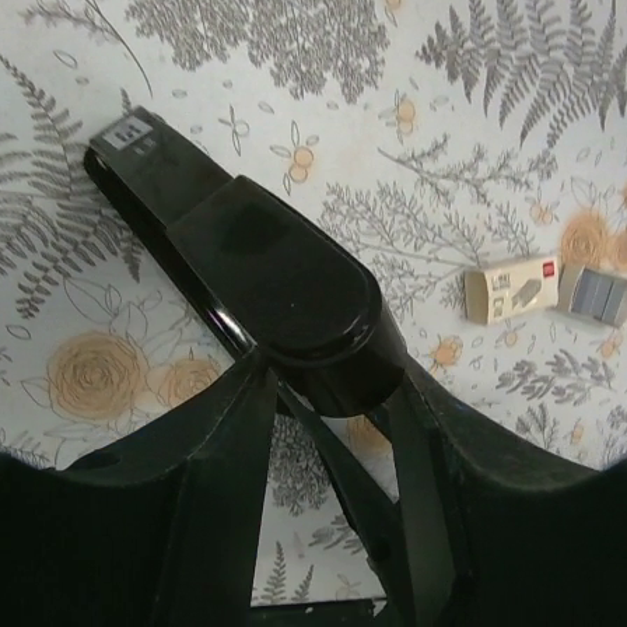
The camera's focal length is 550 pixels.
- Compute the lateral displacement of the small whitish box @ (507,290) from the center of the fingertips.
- Right: 9.5 centimeters.
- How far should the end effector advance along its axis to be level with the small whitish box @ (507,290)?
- Approx. 11.4 centimeters.
